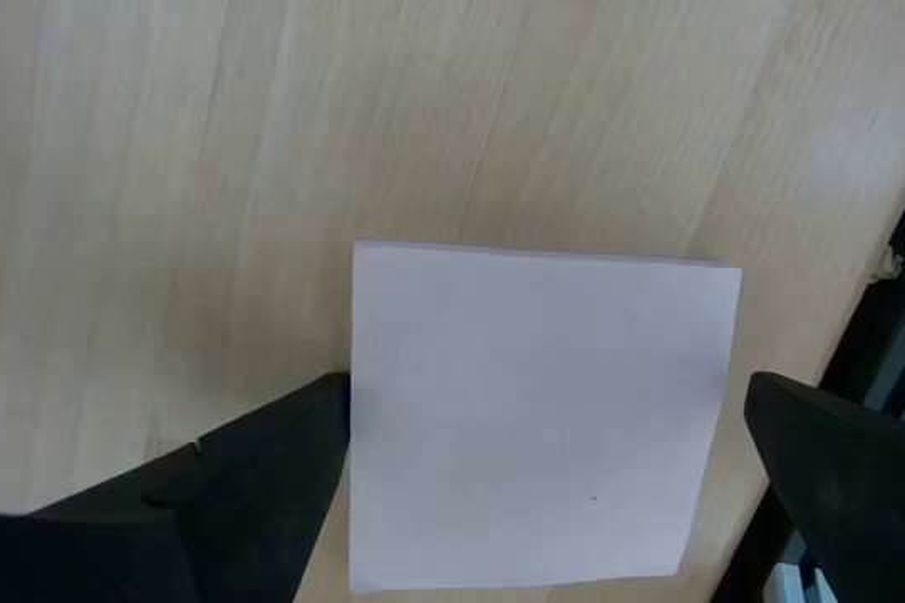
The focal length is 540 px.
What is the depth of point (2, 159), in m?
0.081
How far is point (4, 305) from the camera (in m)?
0.087
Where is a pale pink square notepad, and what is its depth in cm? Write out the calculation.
Pixel: (540, 411)
Edge pixels: (351, 417), (716, 424)
Apparent size = √((716 - 351)² + (424 - 417)²) = 365 px
Physical size ≈ 6.9 cm
Depth = focal length · physical size / apparent size = 540 · 6.9 / 365 = 10.2 cm
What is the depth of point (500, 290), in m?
0.091
